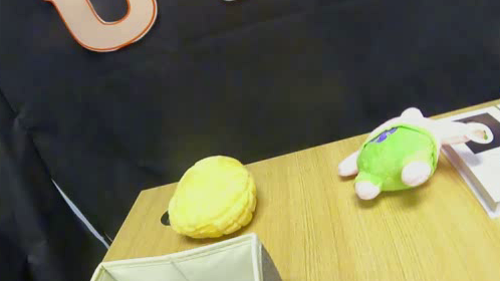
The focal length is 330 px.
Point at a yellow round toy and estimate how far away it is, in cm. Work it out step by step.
Location: (212, 202)
Edges: (172, 197), (255, 197)
Apparent size = 255 − 172 = 83 px
Physical size ≈ 13.3 cm
Distance = focal length × physical size ÷ apparent size = 330 × 13.3 ÷ 83 = 52.9 cm
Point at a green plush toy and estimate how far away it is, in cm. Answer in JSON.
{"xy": [391, 165], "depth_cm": 40.0}
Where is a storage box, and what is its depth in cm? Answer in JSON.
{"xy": [216, 280], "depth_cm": 30.5}
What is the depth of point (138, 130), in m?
0.816
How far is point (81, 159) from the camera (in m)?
0.886
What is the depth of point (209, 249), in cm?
28.7
